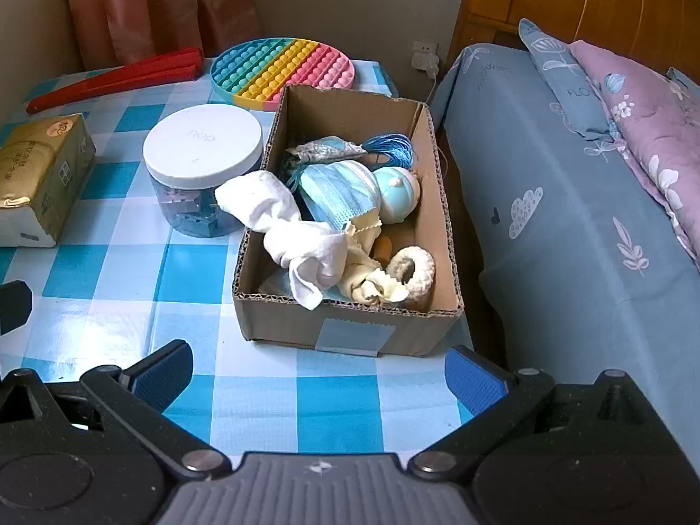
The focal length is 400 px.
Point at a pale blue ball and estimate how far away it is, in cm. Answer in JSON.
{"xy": [400, 194], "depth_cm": 29.8}
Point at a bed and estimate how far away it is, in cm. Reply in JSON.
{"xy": [598, 220], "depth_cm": 52.4}
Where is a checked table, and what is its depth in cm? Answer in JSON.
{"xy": [132, 273], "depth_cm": 28.8}
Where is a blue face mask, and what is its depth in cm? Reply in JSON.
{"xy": [339, 194], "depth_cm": 27.9}
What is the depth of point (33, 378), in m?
0.079
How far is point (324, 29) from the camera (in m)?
1.058
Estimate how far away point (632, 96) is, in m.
0.585
